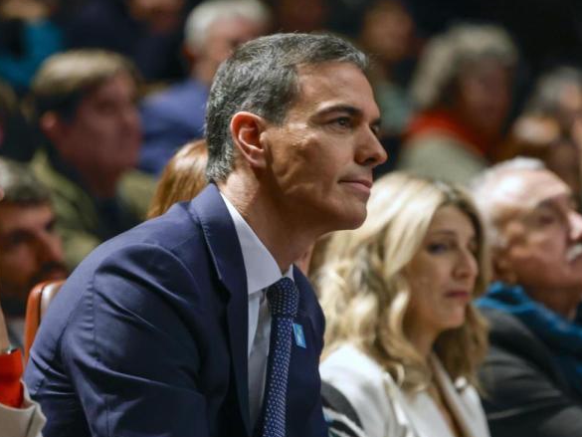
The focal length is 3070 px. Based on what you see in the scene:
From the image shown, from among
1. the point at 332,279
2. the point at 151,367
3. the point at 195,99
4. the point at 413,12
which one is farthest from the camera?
the point at 413,12

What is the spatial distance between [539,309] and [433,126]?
5.14 metres

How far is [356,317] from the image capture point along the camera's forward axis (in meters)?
6.89

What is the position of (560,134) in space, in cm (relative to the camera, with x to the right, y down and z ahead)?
(108, -33, 1226)

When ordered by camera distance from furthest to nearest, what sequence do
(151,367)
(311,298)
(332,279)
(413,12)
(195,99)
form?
(413,12) > (195,99) > (332,279) > (311,298) > (151,367)

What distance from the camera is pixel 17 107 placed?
31.8 ft

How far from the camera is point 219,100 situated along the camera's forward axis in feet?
17.8

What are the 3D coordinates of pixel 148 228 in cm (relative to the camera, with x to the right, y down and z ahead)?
(-24, 2, 514)

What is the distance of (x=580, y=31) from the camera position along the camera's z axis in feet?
59.5

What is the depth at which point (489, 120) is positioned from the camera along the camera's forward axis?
13267 mm

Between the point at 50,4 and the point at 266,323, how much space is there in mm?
7709

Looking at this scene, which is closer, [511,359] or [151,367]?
[151,367]

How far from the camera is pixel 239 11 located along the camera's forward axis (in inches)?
465

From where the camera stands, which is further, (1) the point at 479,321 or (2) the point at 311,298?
(1) the point at 479,321

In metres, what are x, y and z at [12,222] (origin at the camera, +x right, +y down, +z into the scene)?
(-0.68, 0.01, 7.50)

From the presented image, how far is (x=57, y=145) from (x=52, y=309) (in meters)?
4.62

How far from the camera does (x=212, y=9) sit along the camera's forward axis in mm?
11889

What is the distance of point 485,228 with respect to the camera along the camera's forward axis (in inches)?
288

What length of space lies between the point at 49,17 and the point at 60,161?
10.6 feet

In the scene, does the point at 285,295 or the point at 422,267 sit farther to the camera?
the point at 422,267

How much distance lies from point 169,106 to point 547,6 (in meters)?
8.05

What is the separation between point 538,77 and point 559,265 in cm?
901

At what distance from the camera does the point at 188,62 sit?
1289 centimetres
